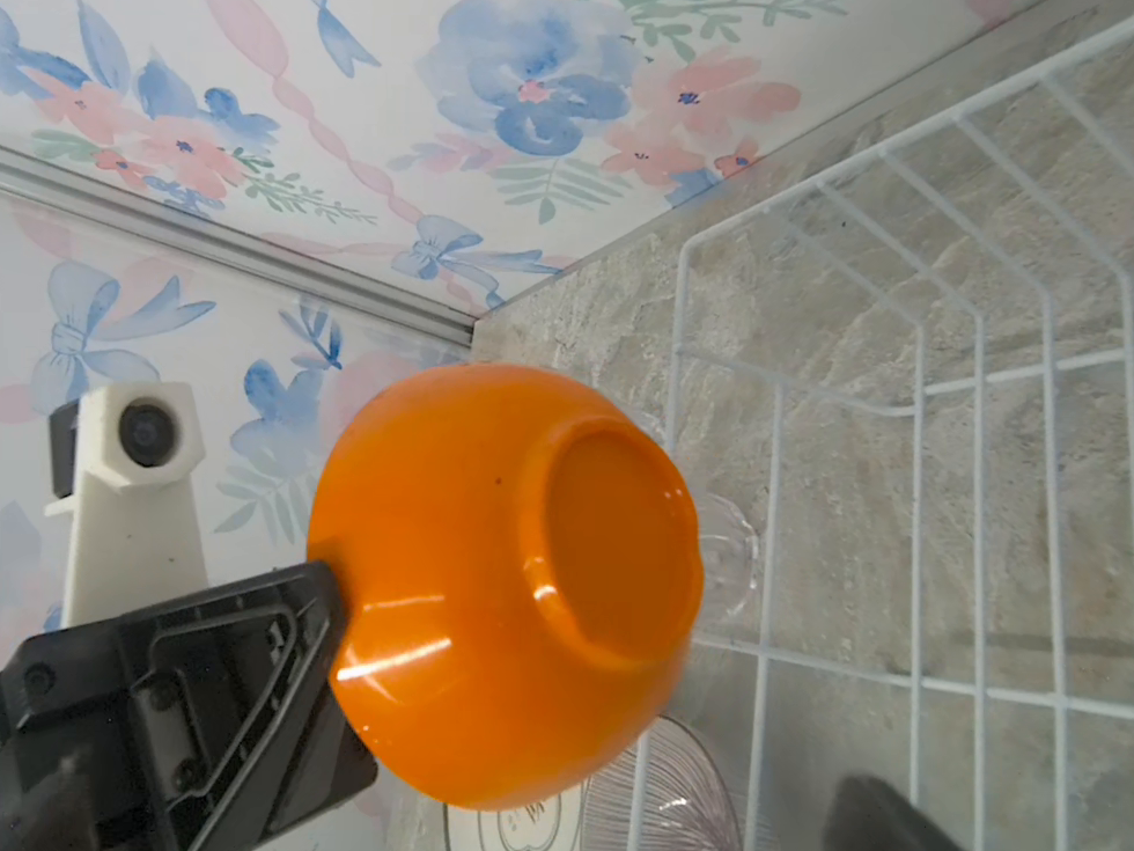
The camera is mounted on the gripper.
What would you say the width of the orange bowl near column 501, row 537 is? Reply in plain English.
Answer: The span of the orange bowl near column 501, row 537 from edge to edge is 8.7 centimetres.
